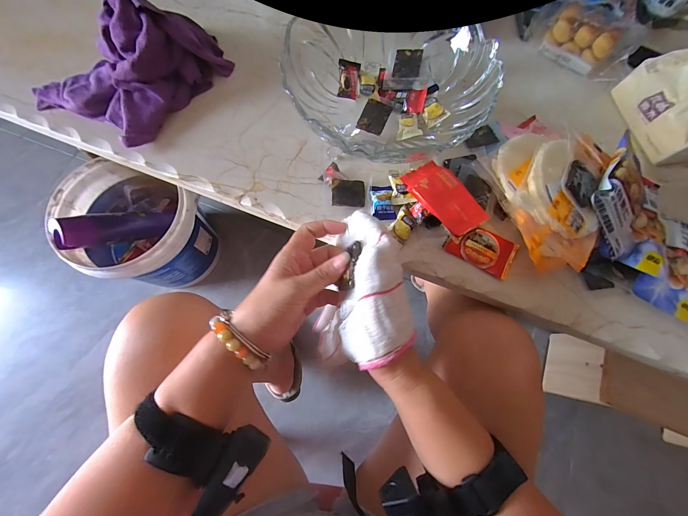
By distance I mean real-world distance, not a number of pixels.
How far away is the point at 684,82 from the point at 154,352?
67.5cm

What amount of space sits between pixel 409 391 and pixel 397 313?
6.5 centimetres

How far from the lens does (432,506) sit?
0.219 metres

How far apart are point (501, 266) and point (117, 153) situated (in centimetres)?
50.7

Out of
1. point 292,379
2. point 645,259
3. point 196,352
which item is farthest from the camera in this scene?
point 292,379

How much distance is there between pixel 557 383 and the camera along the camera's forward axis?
70.2cm

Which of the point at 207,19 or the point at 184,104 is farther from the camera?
the point at 207,19

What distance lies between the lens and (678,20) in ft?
1.475

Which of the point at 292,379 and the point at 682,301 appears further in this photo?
the point at 292,379

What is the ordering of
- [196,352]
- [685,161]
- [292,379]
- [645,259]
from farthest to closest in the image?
[292,379]
[685,161]
[645,259]
[196,352]

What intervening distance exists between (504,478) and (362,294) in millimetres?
176

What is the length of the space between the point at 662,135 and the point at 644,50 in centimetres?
16.9

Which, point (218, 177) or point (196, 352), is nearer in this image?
point (196, 352)

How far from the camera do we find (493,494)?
21.8 centimetres

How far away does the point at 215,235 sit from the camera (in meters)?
0.763

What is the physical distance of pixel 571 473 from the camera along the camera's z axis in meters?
0.681

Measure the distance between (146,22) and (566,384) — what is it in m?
1.010

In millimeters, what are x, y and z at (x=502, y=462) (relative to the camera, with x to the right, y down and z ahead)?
(122, 157, 223)

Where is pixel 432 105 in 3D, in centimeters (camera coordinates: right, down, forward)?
(10.7, -18.4, 34.9)

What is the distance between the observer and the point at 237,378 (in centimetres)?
25.8

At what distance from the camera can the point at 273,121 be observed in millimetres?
394

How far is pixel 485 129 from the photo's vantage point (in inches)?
15.39

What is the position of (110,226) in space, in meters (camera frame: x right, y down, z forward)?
(-0.473, -0.063, 0.587)
